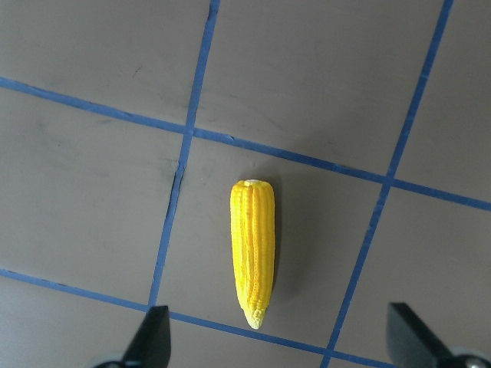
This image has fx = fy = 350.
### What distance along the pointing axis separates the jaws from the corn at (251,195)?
223 millimeters

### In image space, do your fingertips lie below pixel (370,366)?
no

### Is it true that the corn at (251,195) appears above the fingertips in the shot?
yes

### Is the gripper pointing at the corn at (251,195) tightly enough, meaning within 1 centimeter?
no

